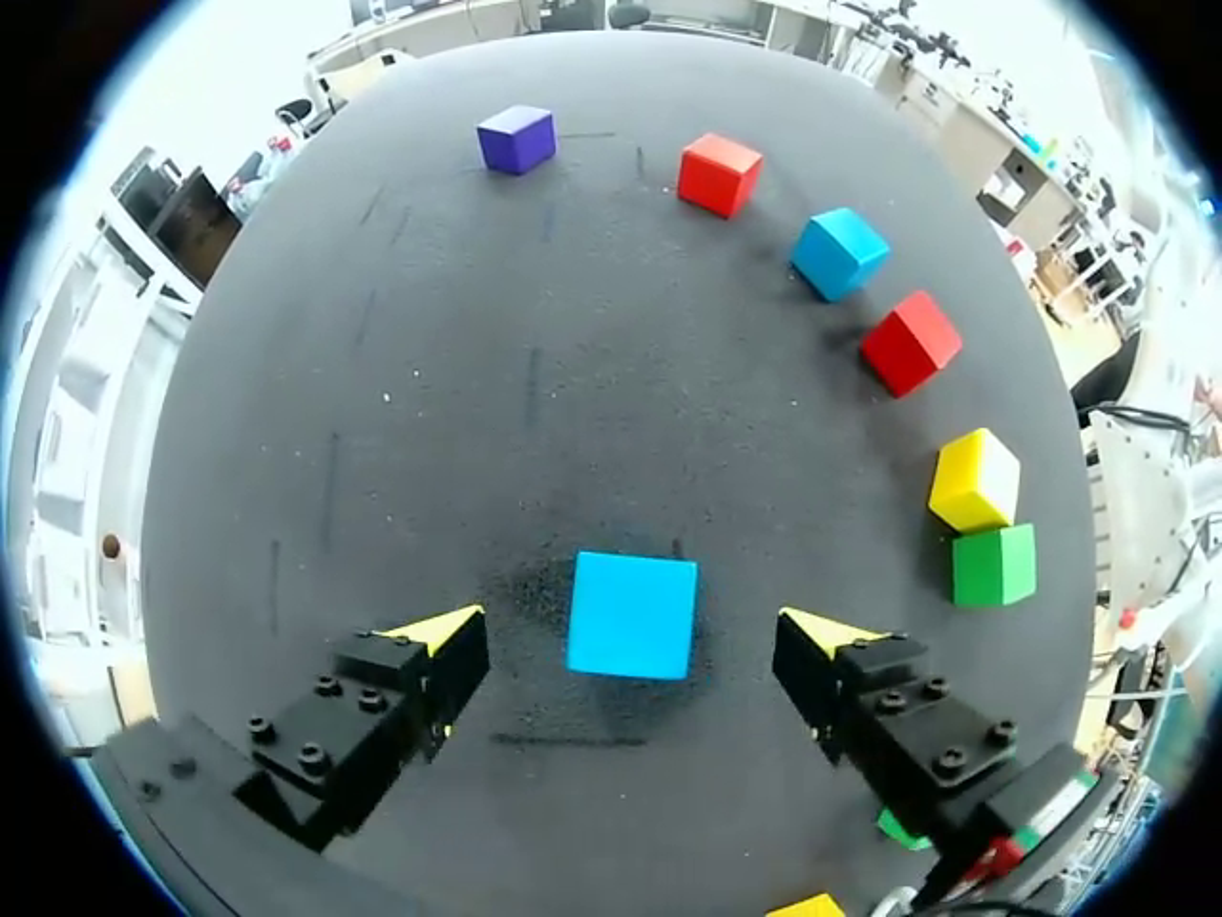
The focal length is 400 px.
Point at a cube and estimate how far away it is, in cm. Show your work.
Position in the image: (631, 612)
Edges: (570, 611), (696, 622)
Size in pixels = sqrt((696 - 570)^2 + (622 - 611)^2) = 126 px
True size ≈ 3.1 cm
Depth = focal length * true size / size in pixels = 400 * 3.1 / 126 = 9.8 cm
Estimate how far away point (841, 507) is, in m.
0.133
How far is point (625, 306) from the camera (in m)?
0.150
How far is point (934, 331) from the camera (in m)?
0.122
